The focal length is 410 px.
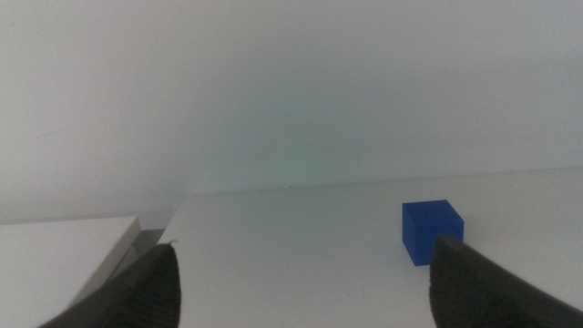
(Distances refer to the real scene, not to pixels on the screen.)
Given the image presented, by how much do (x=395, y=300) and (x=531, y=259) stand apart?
16.0cm

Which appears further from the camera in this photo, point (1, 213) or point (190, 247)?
point (1, 213)

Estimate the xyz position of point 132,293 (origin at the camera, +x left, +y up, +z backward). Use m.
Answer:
(0.035, -0.027, -0.089)

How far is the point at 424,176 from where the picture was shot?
2.146ft

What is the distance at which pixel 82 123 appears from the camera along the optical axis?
639mm

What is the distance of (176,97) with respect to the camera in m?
0.62

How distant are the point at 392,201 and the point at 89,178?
1.580 feet

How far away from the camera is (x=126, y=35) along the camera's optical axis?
58.8 cm

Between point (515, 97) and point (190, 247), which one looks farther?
point (515, 97)

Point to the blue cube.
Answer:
(433, 231)

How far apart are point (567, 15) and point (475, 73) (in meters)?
0.14

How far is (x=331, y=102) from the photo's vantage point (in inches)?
24.26

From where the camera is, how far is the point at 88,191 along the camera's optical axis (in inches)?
26.89

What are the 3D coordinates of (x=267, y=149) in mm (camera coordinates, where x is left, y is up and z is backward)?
(45, 26, -647)

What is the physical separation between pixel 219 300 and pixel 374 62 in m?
0.38

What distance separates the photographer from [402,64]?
1.944 ft

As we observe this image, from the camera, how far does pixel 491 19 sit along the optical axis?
566 mm

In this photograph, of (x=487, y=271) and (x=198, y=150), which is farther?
(x=198, y=150)
